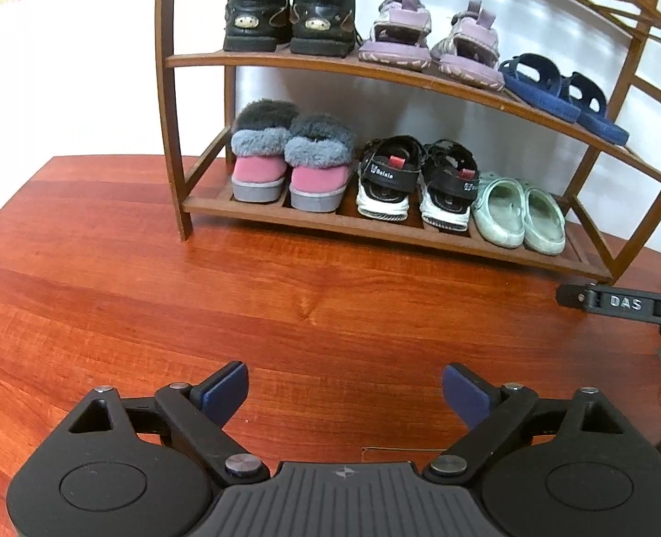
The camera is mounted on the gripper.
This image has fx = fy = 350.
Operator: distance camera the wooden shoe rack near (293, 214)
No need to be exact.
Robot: 43 centimeters
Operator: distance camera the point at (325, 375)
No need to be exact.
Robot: 34 centimeters
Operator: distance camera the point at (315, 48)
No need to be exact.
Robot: 30 centimeters
